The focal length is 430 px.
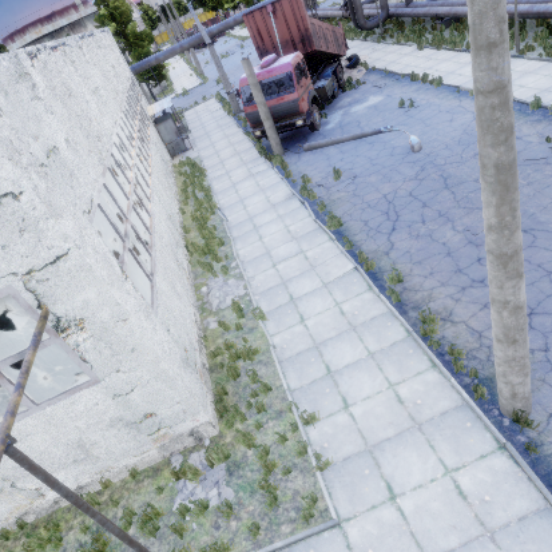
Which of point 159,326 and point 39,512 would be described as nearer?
point 159,326

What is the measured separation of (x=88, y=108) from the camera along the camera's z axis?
455 inches

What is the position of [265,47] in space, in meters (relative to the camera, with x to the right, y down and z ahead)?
(-0.57, -11.86, 22.16)

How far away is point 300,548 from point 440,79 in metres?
20.4

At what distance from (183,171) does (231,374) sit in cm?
1724

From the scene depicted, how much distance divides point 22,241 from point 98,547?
19.9 ft

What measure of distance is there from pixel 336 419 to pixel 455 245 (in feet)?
19.2

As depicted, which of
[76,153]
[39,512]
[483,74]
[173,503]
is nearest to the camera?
[483,74]

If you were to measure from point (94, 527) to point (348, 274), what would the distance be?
8555mm

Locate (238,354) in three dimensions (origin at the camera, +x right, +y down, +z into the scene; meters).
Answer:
(-0.97, 2.03, 11.02)

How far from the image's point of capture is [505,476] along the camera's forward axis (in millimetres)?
6924

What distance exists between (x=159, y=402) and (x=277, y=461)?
8.64ft

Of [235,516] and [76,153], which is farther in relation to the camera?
[76,153]

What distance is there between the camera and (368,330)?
10300 millimetres

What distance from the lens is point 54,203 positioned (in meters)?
6.47

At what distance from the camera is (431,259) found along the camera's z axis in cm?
1143

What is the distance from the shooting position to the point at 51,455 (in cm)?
860

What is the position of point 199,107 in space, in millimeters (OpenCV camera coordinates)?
(-6610, -14558, 36744)

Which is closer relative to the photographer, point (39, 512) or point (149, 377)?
point (149, 377)

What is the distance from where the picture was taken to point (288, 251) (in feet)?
46.4

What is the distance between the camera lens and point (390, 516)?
7046 mm

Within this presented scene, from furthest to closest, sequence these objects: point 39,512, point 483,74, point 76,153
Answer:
point 39,512
point 76,153
point 483,74

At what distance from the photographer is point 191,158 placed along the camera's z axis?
1032 inches
